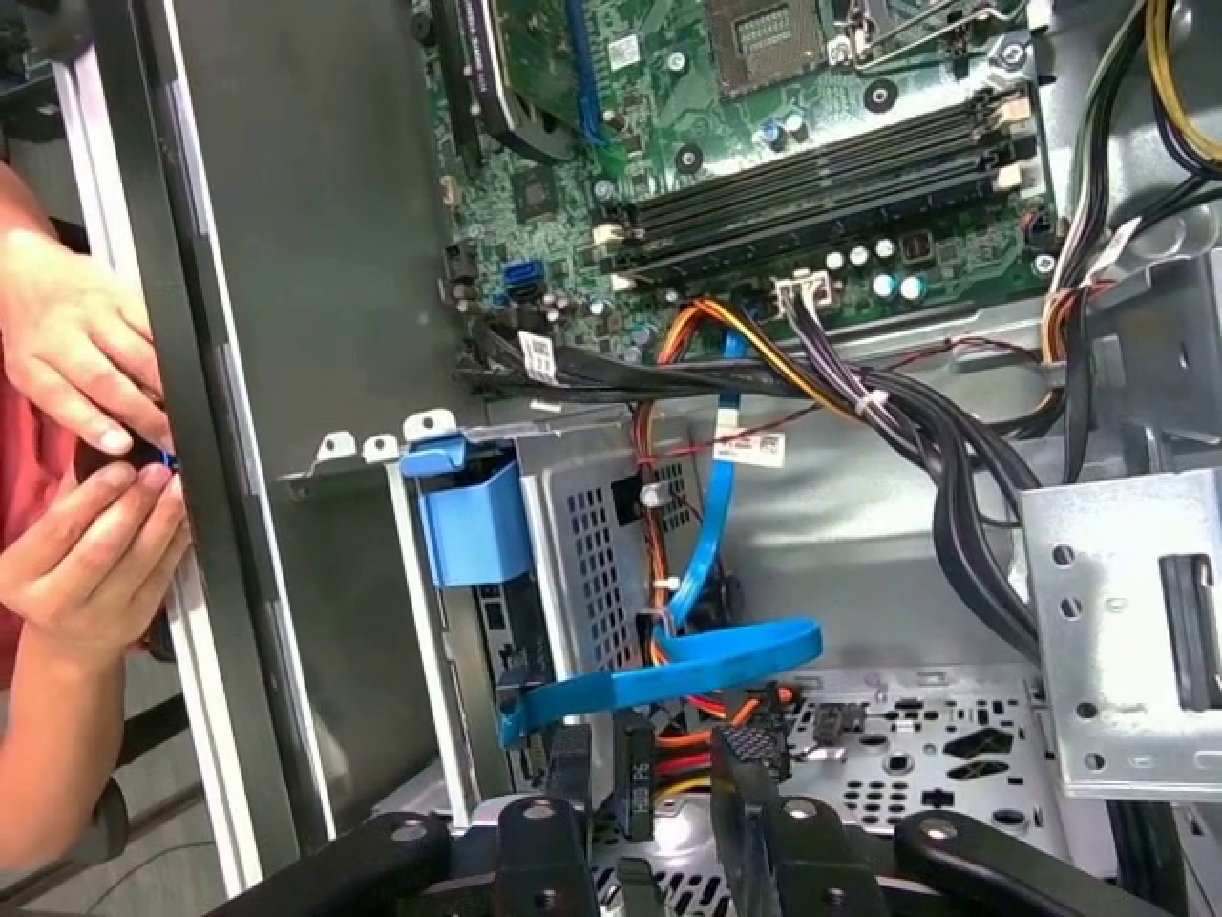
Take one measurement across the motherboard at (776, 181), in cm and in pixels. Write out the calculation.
Actual size ≈ 24.9 cm
Endpoints: (442, 181), (1045, 181)
Size in the image = 1045 − 442 = 603 px
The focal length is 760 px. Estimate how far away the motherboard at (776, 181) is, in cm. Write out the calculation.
Distance from the camera = focal length × actual size ÷ size in the image = 760 × 24.9 ÷ 603 = 31.4 cm
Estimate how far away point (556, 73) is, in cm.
29.6
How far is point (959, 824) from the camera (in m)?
0.107
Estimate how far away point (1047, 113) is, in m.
0.262
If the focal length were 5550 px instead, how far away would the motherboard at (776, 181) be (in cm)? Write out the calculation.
Distance from the camera = focal length × actual size ÷ size in the image = 5550 × 24.9 ÷ 603 = 229.2 cm
